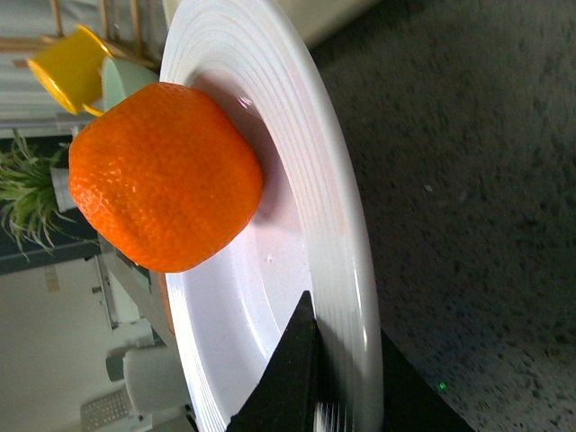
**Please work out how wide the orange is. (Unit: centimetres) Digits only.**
6.5

